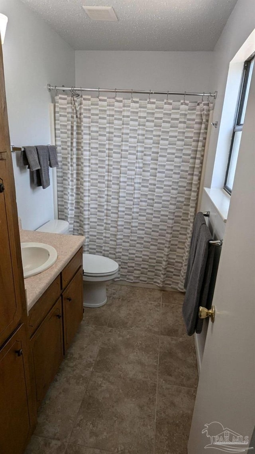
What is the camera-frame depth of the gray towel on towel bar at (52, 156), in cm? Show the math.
Edges: (52, 145), (54, 168)
Physical span across the line of sight ~ 20.9 cm
Span in the image = sqrt((54 - 52)**2 + (168 - 145)**2) = 23 px
Focal length ~ 260 px
Distance from the camera = focal length * physical span / span in the image = 260 * 20.9 / 23 = 236.3 cm
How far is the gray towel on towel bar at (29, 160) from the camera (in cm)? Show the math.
Edges: (27, 146), (33, 171)
Physical span across the line of sight ~ 20.4 cm
Span in the image = sqrt((33 - 27)**2 + (171 - 146)**2) = 26 px
Distance from the camera = focal length * physical span / span in the image = 260 * 20.4 / 26 = 204.0 cm
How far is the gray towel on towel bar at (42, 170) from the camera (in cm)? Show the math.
Edges: (41, 145), (47, 187)
Physical span across the line of sight ~ 36.6 cm
Span in the image = sqrt((47 - 41)**2 + (187 - 145)**2) = 42 px
Distance from the camera = focal length * physical span / span in the image = 260 * 36.6 / 42 = 226.6 cm
